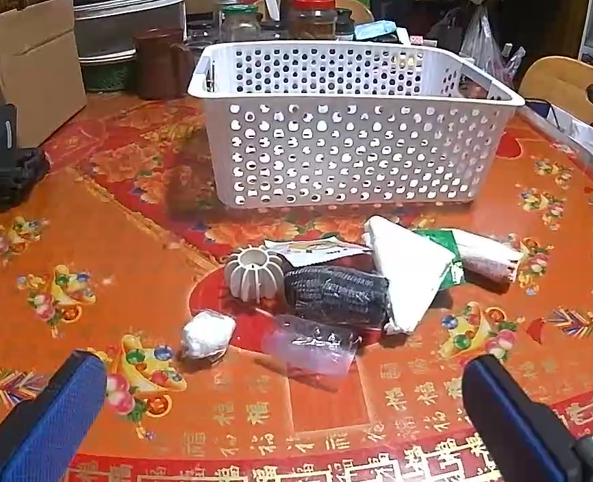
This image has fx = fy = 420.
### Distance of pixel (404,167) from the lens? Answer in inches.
14.4

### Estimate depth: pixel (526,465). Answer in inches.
2.8

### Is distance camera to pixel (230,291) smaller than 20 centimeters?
no

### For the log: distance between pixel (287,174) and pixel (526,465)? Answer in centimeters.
31.3

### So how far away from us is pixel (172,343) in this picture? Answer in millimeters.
279

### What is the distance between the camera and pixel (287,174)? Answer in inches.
14.2

